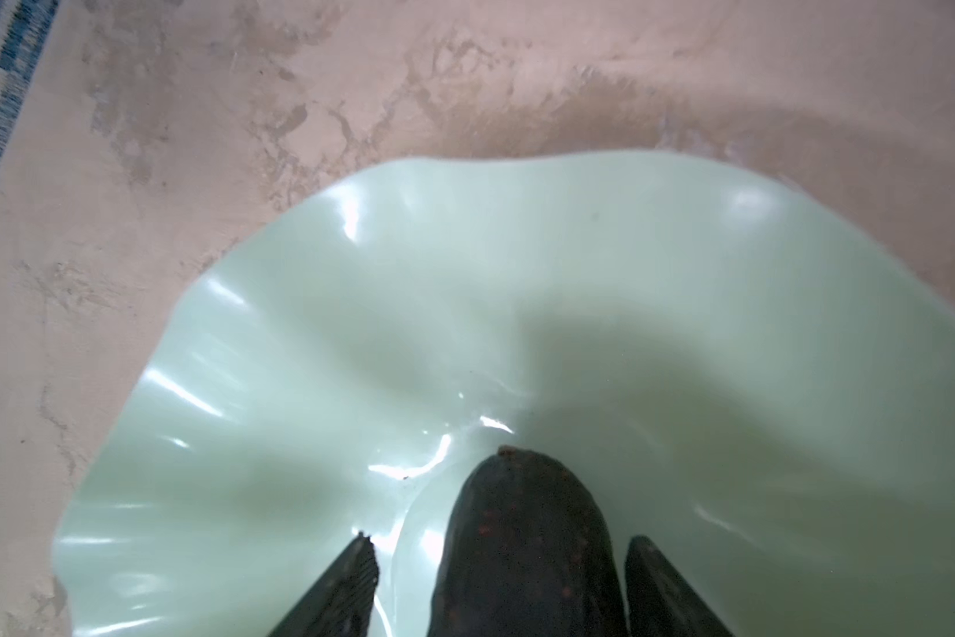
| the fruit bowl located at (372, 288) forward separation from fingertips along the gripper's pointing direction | 3.4 cm |
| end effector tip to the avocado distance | 1.8 cm |
